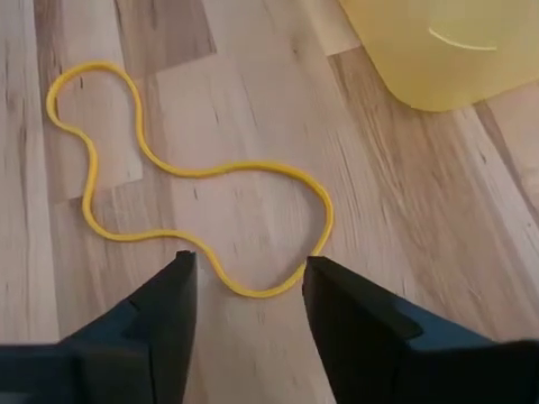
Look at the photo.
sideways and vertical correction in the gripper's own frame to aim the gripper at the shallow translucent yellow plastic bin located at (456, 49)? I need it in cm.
right: 5 cm, then up: 6 cm
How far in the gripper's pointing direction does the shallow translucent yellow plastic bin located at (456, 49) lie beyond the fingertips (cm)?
roughly 1 cm
